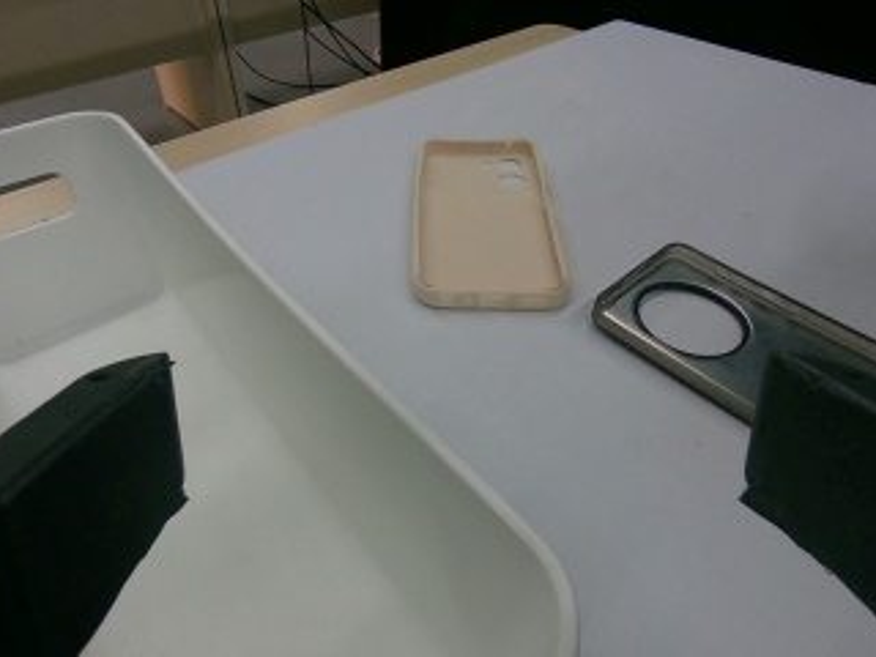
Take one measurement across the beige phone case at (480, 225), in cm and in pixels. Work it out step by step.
Physical size ≈ 8.5 cm
Opposite edges: (411, 225), (554, 225)
Size in pixels = 554 - 411 = 143 px
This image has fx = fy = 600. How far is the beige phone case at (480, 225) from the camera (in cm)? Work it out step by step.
Depth = focal length × physical size / size in pixels = 600 × 8.5 / 143 = 35.7 cm
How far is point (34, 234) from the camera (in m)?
0.259
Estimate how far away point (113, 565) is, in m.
0.073
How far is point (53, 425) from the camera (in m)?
0.068
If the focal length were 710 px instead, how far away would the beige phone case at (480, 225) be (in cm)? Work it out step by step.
Depth = focal length × physical size / size in pixels = 710 × 8.5 / 143 = 42.2 cm
